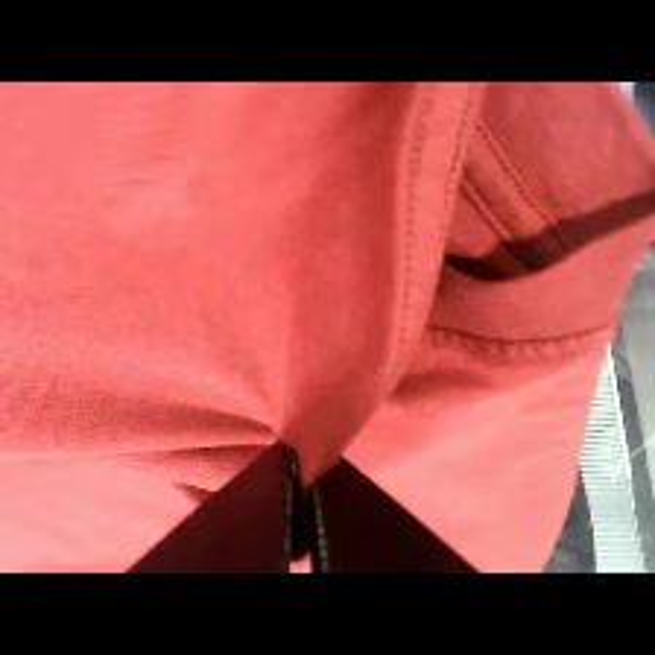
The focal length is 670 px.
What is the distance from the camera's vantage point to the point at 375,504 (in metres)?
0.122

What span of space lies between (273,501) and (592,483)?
6.30 inches

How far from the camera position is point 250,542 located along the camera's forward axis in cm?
10.6

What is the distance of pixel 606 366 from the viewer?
198 millimetres

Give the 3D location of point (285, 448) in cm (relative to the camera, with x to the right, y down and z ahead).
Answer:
(0.0, 2.0, 15.5)

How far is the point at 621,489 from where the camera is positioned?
0.781ft

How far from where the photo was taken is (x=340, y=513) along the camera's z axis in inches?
4.72

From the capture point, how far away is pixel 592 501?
9.65 inches

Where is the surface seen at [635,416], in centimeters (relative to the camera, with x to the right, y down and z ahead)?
(11.0, 1.7, 21.1)

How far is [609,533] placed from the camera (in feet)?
0.847

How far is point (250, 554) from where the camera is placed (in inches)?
4.03

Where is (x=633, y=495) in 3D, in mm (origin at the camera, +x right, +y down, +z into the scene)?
(124, 47, 239)

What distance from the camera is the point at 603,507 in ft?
0.810
